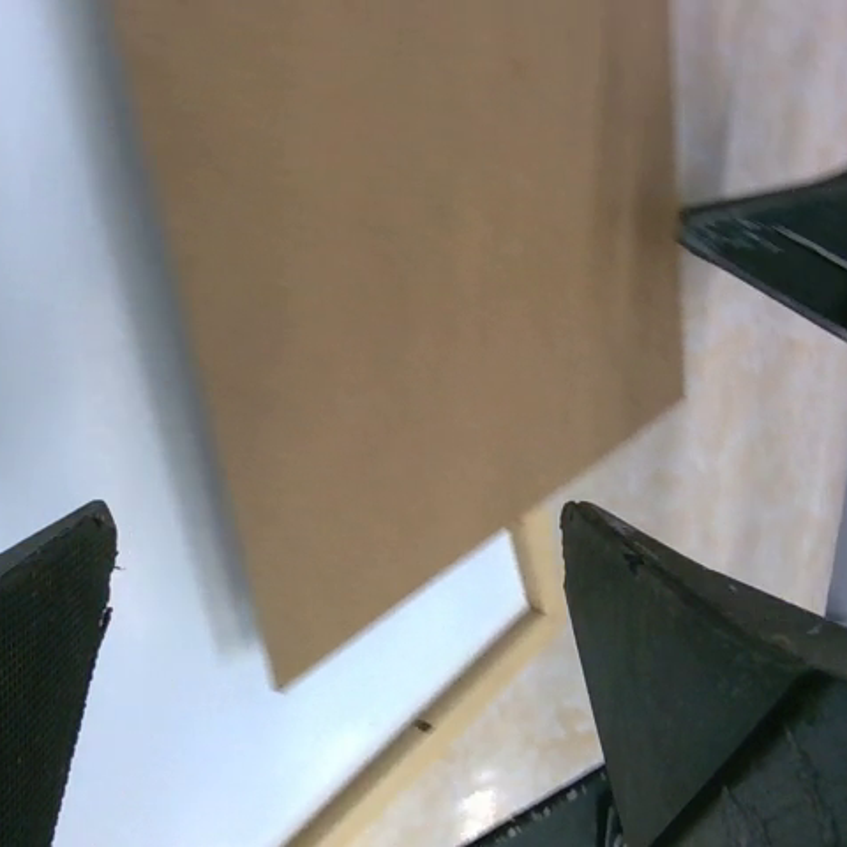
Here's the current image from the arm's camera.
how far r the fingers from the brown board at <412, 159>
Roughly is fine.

17 cm.

